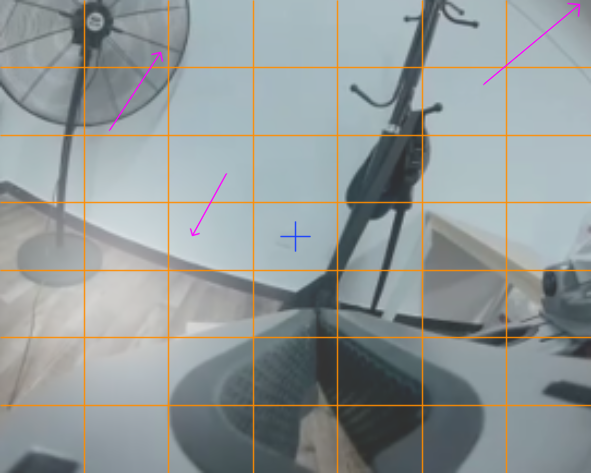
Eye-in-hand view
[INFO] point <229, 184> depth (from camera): 122.6cm
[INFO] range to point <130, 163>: 115.9cm
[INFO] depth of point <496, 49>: 97.0cm
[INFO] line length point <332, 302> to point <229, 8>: 131.1cm
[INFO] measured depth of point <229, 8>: 88.8cm
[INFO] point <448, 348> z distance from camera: 6.7cm
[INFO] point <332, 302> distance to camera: 63.7cm
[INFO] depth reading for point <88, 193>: 120.3cm
